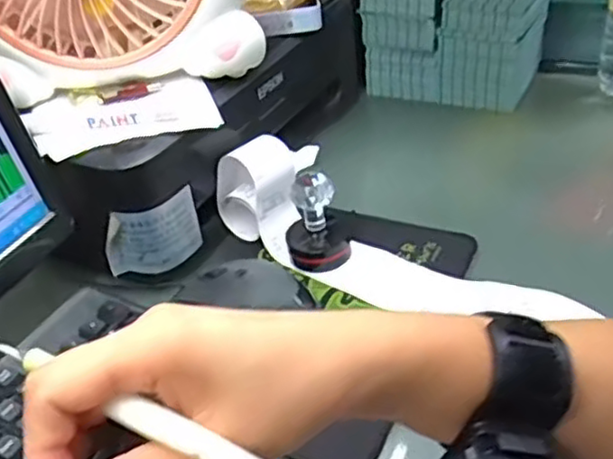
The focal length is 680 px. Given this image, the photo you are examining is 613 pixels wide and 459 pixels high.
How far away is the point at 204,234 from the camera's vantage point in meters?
0.59

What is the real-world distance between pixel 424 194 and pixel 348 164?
10.2cm

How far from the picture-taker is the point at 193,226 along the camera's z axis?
1.877 feet

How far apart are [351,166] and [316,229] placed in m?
0.31

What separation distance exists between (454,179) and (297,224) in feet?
1.02

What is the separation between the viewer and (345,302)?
52.9 cm

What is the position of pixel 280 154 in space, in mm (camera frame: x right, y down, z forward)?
(-23, -66, 596)

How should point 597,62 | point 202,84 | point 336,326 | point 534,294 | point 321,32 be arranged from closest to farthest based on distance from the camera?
1. point 336,326
2. point 534,294
3. point 202,84
4. point 321,32
5. point 597,62

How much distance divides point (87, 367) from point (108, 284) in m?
0.37

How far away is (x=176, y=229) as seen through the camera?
556 mm

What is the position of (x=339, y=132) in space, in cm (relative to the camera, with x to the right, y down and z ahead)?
(4.0, -12.1, 84.6)

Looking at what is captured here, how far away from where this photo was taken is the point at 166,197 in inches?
21.19

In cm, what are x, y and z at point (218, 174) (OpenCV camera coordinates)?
(-7.8, -4.9, 60.8)

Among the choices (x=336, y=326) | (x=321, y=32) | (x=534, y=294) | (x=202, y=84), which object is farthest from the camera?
(x=321, y=32)

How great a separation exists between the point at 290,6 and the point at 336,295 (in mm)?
317

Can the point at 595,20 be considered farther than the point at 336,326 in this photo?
Yes

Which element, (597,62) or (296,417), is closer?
(296,417)

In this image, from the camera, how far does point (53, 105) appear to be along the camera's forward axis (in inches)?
22.90

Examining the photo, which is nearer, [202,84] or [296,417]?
[296,417]

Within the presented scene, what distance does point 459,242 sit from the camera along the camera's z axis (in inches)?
22.20

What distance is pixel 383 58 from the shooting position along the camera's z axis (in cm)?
78.7

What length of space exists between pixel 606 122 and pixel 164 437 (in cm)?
67.6

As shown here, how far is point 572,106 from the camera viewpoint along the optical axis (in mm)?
778
